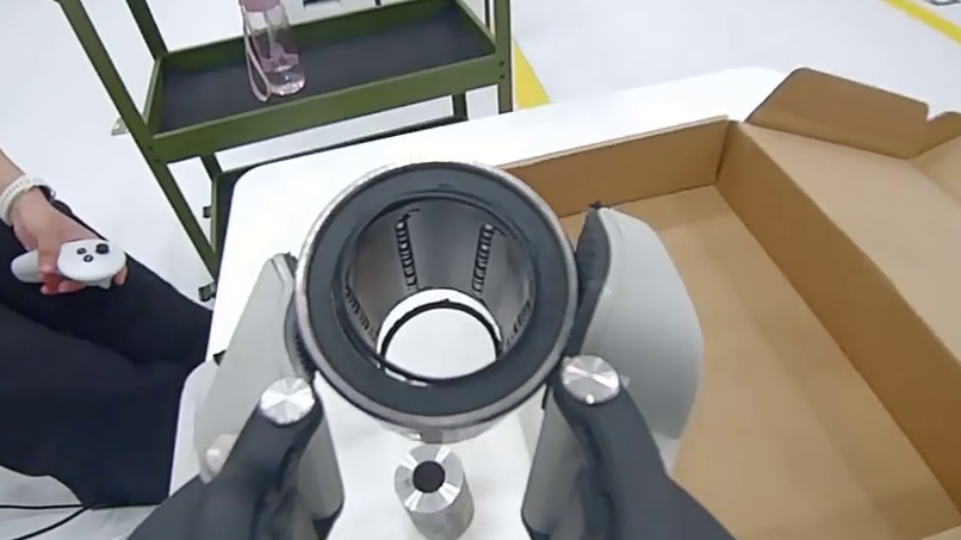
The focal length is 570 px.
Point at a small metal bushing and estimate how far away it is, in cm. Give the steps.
Pixel: (432, 477)
Endpoints: (403, 504), (466, 482)
Span in the image = sqrt((466 - 403)^2 + (504 - 482)^2) = 67 px
True span: about 3.5 cm
Distance from the camera = focal length * true span / span in the image = 570 * 3.5 / 67 = 29.8 cm
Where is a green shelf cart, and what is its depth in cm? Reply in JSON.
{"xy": [421, 49], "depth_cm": 112.2}
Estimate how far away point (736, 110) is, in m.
0.565
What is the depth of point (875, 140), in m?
0.477
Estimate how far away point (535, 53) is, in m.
1.937
